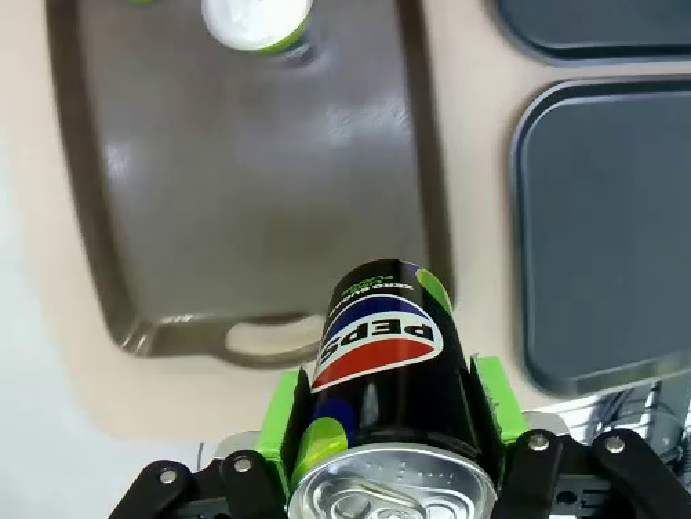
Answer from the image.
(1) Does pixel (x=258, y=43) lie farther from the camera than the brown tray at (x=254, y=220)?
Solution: No.
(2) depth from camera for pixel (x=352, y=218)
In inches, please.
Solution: Approximately 14.7in.
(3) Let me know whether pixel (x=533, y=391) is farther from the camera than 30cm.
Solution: Yes.
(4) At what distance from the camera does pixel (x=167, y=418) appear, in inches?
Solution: Approximately 17.6in.
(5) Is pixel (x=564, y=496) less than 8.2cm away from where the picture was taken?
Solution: No.
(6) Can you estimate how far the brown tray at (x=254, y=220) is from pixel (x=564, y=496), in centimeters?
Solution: Approximately 30.9cm.
